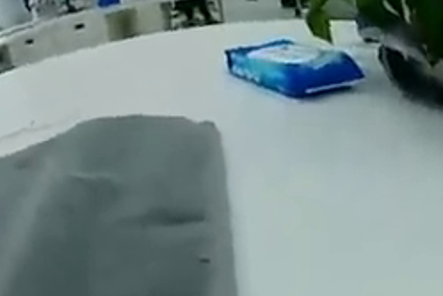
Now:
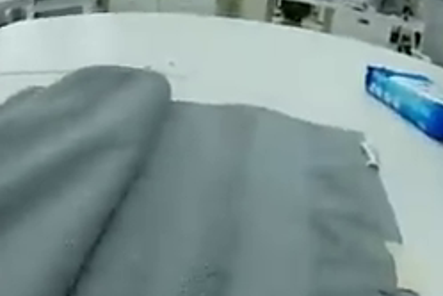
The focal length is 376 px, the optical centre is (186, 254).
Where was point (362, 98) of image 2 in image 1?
[227, 82]
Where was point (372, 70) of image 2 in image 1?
[230, 53]
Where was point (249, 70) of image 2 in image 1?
[121, 93]
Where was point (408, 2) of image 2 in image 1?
out of view
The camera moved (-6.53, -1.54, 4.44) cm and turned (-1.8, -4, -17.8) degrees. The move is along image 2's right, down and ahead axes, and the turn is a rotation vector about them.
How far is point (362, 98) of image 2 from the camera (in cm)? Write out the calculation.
Match in image 1: (227, 82)
Lens distortion: too large to triangulate
Estimated depth ~ 39.7 cm
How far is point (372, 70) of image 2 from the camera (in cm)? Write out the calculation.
Match in image 1: (230, 53)
Lens distortion: too large to triangulate
Estimated depth ~ 40.7 cm
